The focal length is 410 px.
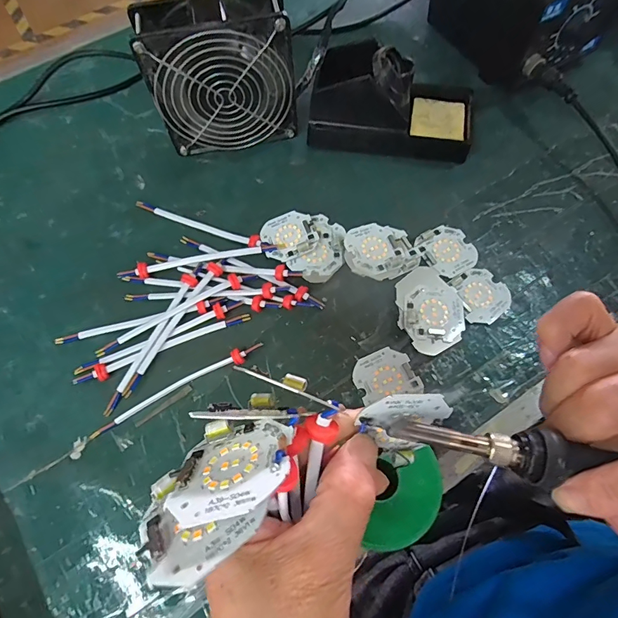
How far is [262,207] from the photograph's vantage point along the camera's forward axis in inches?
14.86

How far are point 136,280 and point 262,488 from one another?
0.267 metres

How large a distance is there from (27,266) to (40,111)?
186 mm

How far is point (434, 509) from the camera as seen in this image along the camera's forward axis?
21.9 centimetres

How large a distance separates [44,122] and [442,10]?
0.431 metres

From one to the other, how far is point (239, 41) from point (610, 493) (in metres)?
0.354

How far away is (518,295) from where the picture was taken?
0.341 m

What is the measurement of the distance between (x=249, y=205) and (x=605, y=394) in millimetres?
306

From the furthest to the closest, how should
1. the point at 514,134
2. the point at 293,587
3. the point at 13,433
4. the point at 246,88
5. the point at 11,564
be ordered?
the point at 514,134, the point at 246,88, the point at 13,433, the point at 11,564, the point at 293,587

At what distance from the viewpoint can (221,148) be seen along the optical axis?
403 mm

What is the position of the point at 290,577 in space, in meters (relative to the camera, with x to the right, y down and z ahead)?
(-0.006, 0.096, 0.146)

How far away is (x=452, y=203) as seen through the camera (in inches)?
14.77

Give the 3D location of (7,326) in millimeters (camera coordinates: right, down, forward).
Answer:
(-251, 15, 342)

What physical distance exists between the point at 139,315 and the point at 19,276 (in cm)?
12.1

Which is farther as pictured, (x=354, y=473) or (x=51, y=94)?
(x=51, y=94)

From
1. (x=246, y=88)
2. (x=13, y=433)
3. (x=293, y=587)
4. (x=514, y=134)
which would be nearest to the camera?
(x=293, y=587)

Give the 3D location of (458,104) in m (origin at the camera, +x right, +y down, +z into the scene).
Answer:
(0.145, -0.198, 0.396)

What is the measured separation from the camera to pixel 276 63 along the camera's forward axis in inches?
13.06

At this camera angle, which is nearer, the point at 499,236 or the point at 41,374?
the point at 41,374

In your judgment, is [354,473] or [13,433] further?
[13,433]

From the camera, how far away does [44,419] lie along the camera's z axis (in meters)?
0.313

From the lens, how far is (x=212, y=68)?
32.5 cm

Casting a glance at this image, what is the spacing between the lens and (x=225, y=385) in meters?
0.319
